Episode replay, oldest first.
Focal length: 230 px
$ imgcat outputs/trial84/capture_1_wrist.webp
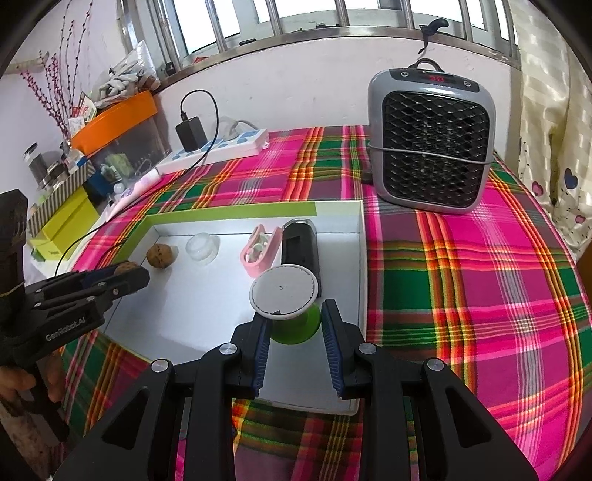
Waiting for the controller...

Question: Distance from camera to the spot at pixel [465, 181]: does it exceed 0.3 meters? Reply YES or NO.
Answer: NO.

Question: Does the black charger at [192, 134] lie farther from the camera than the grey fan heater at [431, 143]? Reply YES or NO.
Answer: YES.

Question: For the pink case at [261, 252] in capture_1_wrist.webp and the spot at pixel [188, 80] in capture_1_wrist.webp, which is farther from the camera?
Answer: The spot at pixel [188, 80] in capture_1_wrist.webp.

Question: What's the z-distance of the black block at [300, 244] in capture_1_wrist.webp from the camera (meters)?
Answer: About 0.165 meters.

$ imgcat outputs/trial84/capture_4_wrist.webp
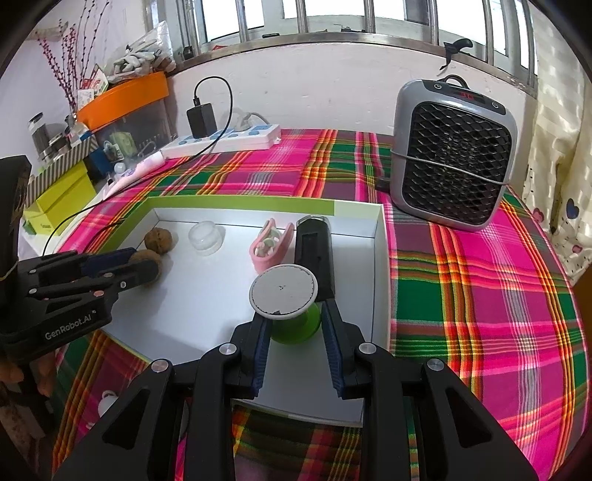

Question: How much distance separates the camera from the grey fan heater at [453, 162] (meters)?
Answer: About 0.144 meters.

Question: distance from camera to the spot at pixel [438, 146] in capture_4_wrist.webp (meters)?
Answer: About 0.142 meters.

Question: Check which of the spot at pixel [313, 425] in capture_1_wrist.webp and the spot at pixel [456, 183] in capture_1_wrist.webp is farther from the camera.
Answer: The spot at pixel [456, 183] in capture_1_wrist.webp.

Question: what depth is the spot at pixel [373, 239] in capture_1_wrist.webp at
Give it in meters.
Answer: About 0.186 meters.

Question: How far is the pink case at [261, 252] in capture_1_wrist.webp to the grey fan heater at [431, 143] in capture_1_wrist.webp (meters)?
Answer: About 0.168 meters.

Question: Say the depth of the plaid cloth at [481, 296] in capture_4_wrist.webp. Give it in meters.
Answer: About 0.133 meters.

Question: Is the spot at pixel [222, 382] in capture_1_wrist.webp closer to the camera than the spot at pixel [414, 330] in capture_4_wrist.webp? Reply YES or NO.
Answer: YES.

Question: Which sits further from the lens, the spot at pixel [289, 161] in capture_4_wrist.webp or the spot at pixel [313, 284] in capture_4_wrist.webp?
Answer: The spot at pixel [289, 161] in capture_4_wrist.webp.

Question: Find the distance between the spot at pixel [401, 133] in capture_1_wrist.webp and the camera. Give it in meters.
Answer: About 0.152 meters.

